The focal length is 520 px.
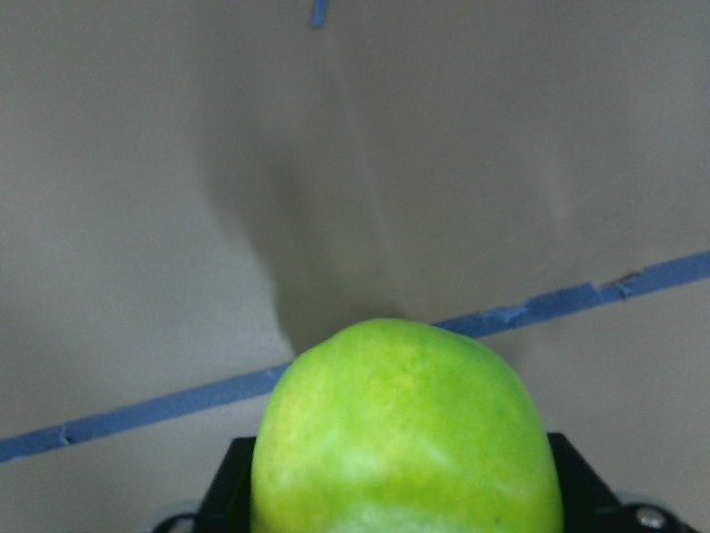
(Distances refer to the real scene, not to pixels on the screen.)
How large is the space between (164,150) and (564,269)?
0.408 ft

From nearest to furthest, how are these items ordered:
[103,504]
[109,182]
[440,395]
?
[440,395]
[109,182]
[103,504]

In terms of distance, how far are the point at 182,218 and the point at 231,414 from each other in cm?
7.4

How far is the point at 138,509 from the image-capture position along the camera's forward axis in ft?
0.67

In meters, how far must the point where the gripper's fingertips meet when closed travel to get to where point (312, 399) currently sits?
0.04

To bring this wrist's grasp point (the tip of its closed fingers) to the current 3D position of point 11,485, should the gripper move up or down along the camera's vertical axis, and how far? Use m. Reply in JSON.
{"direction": "down", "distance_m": 0.027}

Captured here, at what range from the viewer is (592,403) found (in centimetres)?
18.4

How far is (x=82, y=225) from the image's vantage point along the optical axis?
6.04 inches

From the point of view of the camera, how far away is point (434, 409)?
0.12m

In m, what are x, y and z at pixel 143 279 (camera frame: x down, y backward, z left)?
(0.004, -0.161, 0.067)

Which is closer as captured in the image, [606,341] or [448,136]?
[448,136]

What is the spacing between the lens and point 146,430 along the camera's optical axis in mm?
186

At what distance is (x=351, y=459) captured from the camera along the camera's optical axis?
0.12m

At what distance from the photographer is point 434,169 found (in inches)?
5.81

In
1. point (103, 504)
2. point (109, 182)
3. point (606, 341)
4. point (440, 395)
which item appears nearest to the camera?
point (440, 395)

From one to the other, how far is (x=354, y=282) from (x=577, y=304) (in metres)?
0.07

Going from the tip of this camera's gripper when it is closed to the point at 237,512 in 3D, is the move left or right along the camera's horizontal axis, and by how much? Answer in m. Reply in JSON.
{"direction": "left", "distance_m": 0.040}

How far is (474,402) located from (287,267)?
6.9cm

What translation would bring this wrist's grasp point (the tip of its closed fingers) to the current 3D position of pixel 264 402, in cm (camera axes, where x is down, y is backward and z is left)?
(-1.0, -2.2, 4.4)

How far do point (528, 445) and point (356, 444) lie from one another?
4.3 centimetres

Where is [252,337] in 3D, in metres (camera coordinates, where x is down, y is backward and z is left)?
(0.023, -0.170, 0.035)

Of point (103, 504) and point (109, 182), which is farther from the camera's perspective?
point (103, 504)

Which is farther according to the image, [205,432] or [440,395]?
[205,432]

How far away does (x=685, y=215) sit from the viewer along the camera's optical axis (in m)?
0.15

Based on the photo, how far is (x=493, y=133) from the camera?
0.14 m

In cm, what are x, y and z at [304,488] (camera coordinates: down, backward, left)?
(5.1, -11.8, 1.2)
